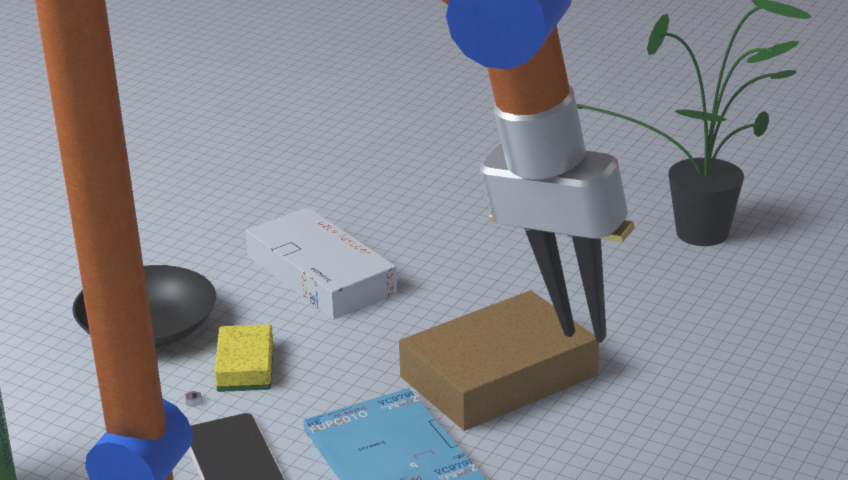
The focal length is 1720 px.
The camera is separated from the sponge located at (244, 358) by 181 centimetres.
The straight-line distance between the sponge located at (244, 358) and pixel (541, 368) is 31 centimetres.
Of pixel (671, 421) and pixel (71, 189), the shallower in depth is pixel (71, 189).
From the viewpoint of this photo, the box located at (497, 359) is 176 centimetres away.
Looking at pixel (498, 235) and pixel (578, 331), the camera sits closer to pixel (578, 331).
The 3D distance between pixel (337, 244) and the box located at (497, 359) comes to 32 centimetres.
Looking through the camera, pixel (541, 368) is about 176 centimetres away.
